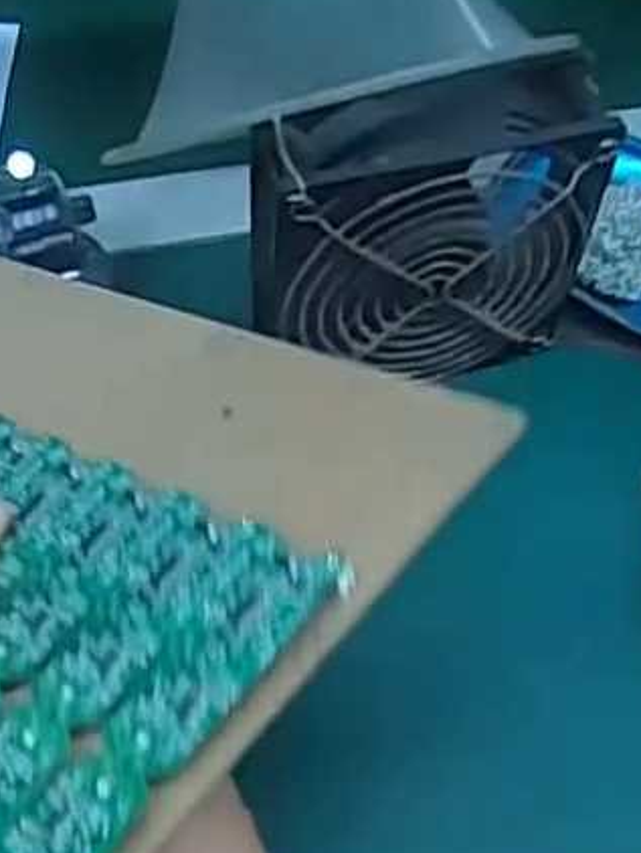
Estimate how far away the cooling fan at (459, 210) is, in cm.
44.2
